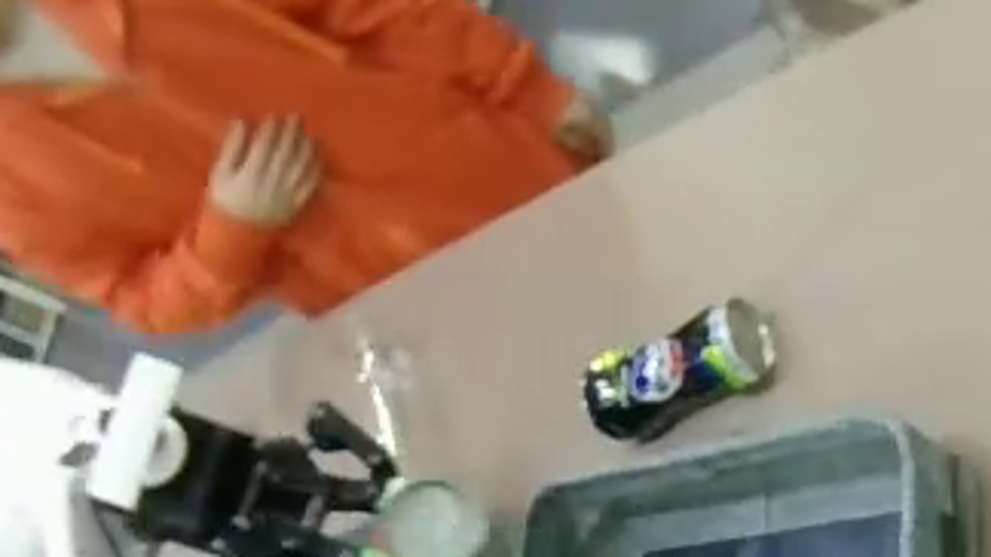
Q: What's the biggest dimension of the dark can at (643, 390)?
a. 14 centimetres
b. 6 centimetres
A: a
Q: gripper aperture needed for the dark can at (643, 390)?
a. 3 centimetres
b. 5 centimetres
c. 2 centimetres
A: b
